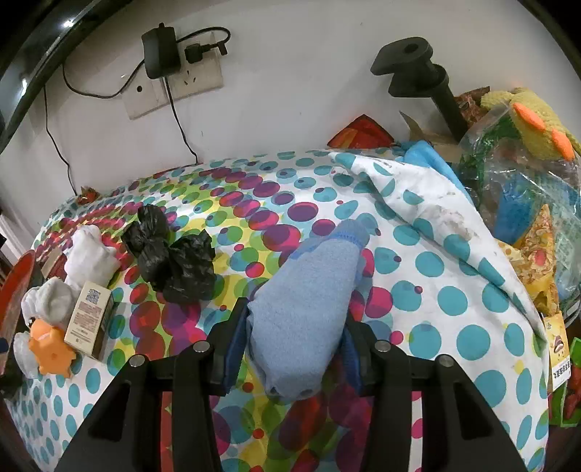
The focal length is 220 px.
1. What is the distance between the camera and the crumpled black plastic bag at [174, 261], in metres?
0.151 m.
2. I'm trying to tell which is farther from the camera, the double socket plate at [174, 87] or the bright polka-dot cloth at [428, 261].
The double socket plate.
3. Camera-to-spot at pixel [277, 328] range, in metres?
0.091 m.
4. how far away is the spot at pixel [116, 297] from the camera in this shot
Answer in metres.
0.163 m.
5. What distance is there between the spot at pixel [376, 165] and the spot at pixel [277, 328], in metres?
0.161 m.
6. Find the depth of the spot at pixel [149, 290]. Answer in metres.
0.166 m.
7. Please tell me the depth of the spot at pixel [399, 419] as seen from the camera. Answer in metres.
0.041 m.
8. Report the depth difference of the spot at pixel [184, 166] with respect to the spot at pixel [133, 252]. Answer in metres.
0.142 m.
